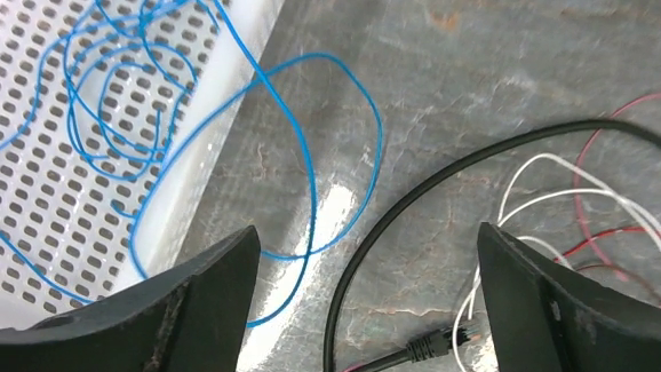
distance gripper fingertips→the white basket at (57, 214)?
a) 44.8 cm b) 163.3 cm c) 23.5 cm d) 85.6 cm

c

